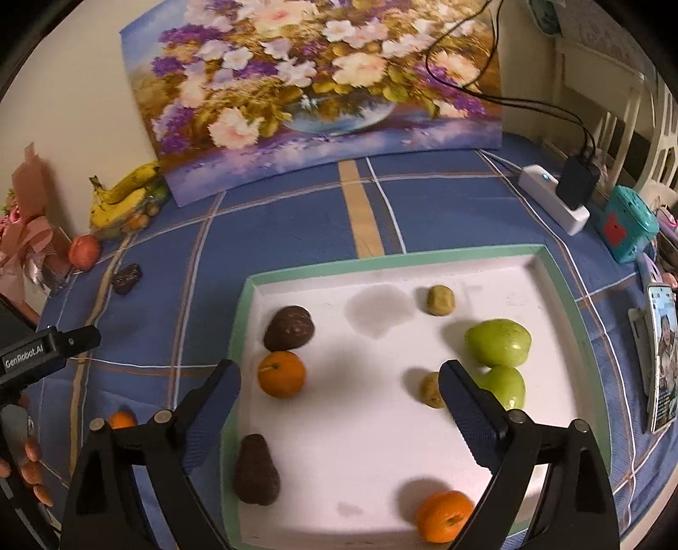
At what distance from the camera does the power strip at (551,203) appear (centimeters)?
Somewhere near 24.2 centimeters.

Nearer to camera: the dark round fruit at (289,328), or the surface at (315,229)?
Looks like the dark round fruit at (289,328).

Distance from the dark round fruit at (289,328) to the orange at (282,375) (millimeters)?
It's about 36 millimeters.

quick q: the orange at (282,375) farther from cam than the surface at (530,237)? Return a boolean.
False

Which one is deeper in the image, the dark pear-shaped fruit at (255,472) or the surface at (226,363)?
That would be the dark pear-shaped fruit at (255,472).

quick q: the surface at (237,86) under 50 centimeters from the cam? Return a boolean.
True

